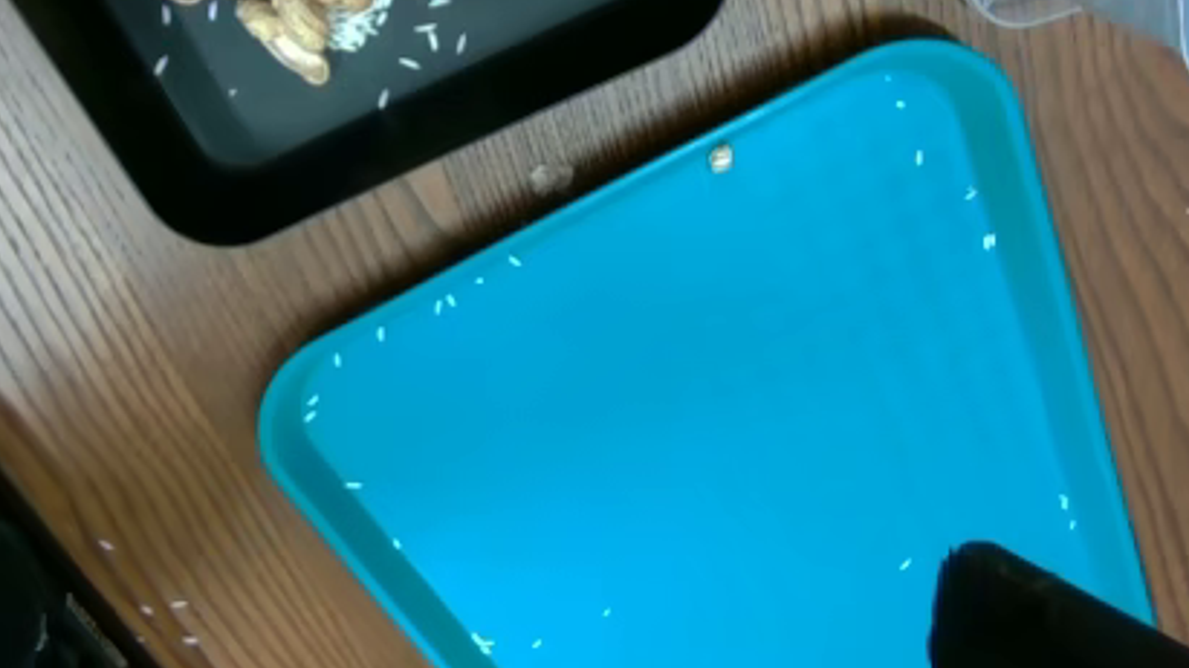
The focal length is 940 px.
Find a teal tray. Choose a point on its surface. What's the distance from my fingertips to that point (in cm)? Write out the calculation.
Where the fingertips would meet: pixel (479, 579), depth ≈ 9.5 cm
Teal tray: pixel (776, 417), depth ≈ 39.0 cm
Ahead = object depth − fingertip depth = 39.0 − 9.5 = 29.5 cm
Right of the fingertips ≈ 12.1 cm
Down from the fingertips ≈ 3.8 cm
Straight-line distance = √(ahead² + right² + down²) = √(29.5² + 12.1² + 3.8²) = 32.1 cm
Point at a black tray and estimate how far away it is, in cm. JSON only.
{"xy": [516, 41], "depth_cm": 30.8}
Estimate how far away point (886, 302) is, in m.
0.37
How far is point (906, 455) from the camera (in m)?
0.41
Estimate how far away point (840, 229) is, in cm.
35.2
